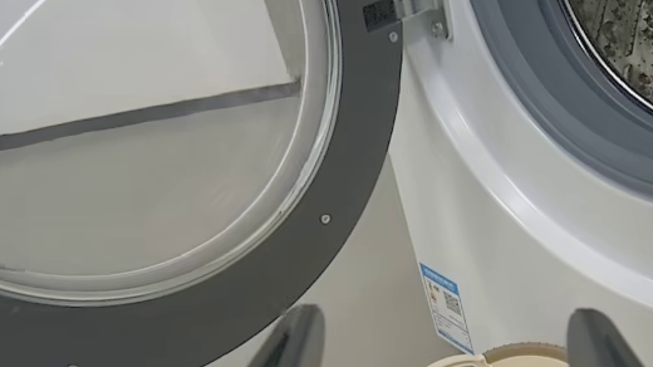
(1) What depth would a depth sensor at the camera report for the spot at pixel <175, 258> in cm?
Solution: 46.1 cm
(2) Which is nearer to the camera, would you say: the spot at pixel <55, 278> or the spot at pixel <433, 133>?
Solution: the spot at pixel <55, 278>
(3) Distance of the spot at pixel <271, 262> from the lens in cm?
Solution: 48.9 cm
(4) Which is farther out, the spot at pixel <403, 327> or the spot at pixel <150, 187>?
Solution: the spot at pixel <403, 327>
